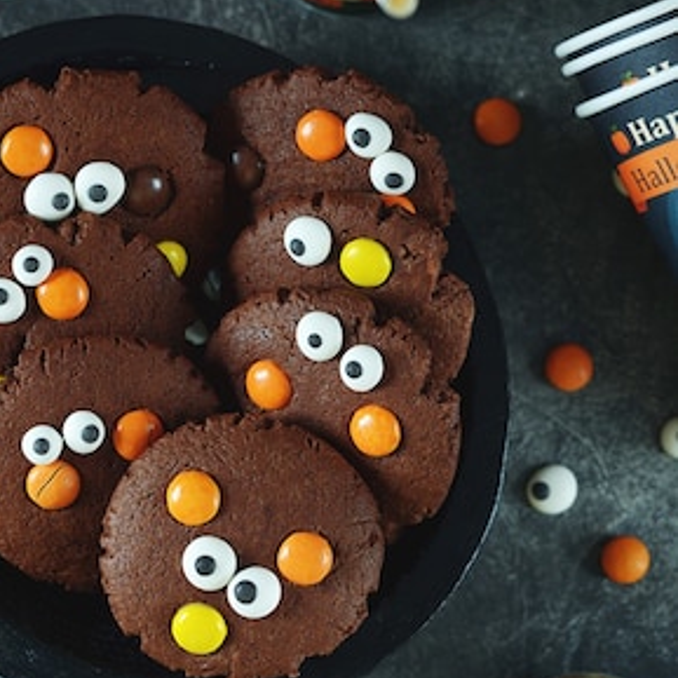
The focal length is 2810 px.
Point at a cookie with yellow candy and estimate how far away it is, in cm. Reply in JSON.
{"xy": [240, 550], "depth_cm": 69.2}
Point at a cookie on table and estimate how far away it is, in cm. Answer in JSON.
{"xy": [41, 303], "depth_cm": 70.2}
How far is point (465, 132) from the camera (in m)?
0.802
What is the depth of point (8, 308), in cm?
69.7
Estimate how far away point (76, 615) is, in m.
0.721
